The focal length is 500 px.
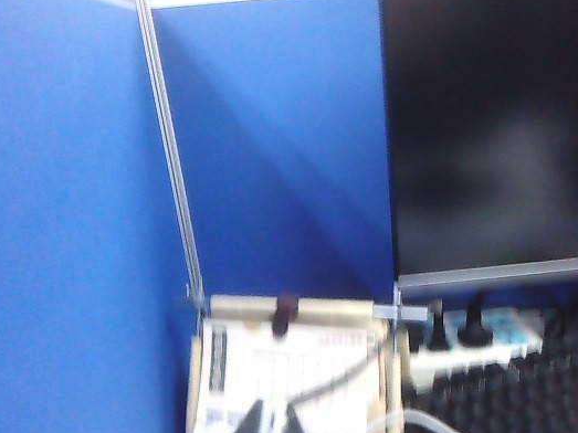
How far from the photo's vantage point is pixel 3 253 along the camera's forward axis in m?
0.268

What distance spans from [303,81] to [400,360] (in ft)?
1.064

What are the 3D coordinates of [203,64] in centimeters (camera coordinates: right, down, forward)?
(-9.6, -17.2, 57.4)

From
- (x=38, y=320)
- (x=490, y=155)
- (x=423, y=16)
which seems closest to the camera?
(x=38, y=320)

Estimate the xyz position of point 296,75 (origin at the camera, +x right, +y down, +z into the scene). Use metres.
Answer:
(0.009, -0.162, 0.574)

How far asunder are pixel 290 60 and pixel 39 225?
35.3 cm

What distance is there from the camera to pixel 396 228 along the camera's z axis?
0.472 meters

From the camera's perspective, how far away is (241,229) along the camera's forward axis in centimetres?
63.8

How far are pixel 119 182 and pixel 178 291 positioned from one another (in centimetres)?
18.0

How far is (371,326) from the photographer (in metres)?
0.435

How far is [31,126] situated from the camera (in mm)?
309

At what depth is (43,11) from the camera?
0.338 meters

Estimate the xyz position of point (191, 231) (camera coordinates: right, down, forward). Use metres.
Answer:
(-0.120, 0.018, 0.631)

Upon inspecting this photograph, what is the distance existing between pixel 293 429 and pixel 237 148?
536 mm

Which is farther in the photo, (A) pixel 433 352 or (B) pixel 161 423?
(A) pixel 433 352

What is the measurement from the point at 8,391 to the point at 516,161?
41.9 cm

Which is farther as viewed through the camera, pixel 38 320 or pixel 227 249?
pixel 227 249

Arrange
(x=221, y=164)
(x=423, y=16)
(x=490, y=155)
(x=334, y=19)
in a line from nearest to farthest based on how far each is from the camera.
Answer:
(x=423, y=16) → (x=490, y=155) → (x=334, y=19) → (x=221, y=164)

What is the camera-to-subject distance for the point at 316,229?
635mm

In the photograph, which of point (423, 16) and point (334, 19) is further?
point (334, 19)

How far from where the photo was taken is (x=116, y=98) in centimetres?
45.3

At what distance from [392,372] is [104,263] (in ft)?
0.820

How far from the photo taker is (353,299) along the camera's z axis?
0.667 metres
